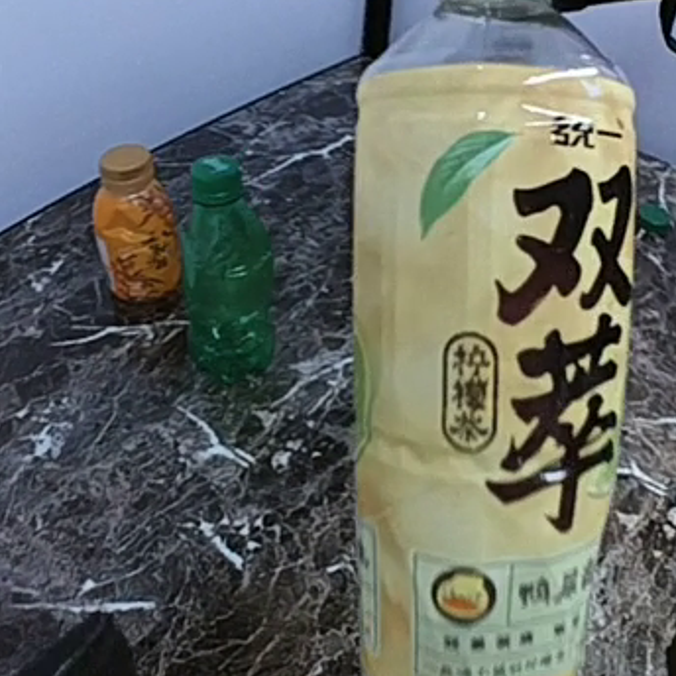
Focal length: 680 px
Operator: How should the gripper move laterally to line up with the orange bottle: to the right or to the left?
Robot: left
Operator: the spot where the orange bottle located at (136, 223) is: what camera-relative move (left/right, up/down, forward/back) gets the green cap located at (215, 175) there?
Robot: left: 8.6cm; down: 1.5cm; forward: 9.9cm
